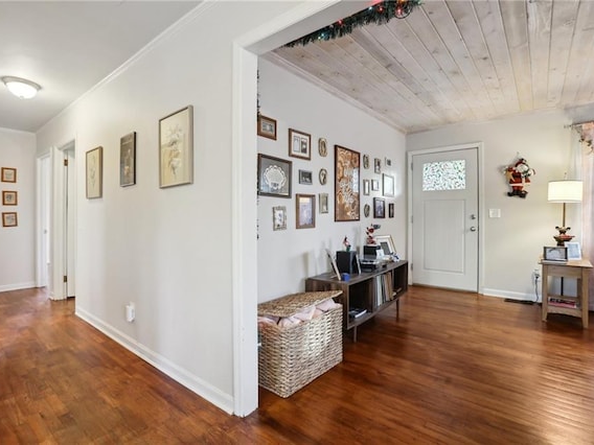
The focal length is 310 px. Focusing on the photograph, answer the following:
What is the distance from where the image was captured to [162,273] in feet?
7.20

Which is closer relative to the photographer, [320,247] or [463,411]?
[463,411]

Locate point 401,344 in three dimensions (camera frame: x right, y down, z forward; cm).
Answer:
(87, 102, 263)

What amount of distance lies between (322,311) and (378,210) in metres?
2.14

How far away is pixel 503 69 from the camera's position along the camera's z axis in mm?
2736

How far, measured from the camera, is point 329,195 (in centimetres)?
311

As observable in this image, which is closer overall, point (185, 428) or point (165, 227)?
point (185, 428)

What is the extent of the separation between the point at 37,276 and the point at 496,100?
6712 mm

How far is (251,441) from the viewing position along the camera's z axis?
1.49 m

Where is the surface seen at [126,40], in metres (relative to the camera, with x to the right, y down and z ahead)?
(-1.21, -1.29, 2.21)

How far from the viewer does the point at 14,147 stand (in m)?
4.57

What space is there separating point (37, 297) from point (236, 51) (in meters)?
4.49

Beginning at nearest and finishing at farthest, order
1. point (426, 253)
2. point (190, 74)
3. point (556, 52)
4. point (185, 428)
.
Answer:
point (185, 428) → point (190, 74) → point (556, 52) → point (426, 253)

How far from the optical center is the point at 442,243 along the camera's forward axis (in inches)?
180

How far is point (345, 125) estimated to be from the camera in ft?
11.1

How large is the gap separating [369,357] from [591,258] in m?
3.00

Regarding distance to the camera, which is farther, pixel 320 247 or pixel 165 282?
pixel 320 247

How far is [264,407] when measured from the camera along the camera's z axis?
176 cm

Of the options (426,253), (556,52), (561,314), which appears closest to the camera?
(556,52)

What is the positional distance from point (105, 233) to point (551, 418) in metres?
3.47

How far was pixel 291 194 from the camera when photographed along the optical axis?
2.64 m

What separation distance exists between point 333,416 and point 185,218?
144 centimetres

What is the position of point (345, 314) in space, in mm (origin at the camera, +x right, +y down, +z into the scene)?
(396, 752, 2542)
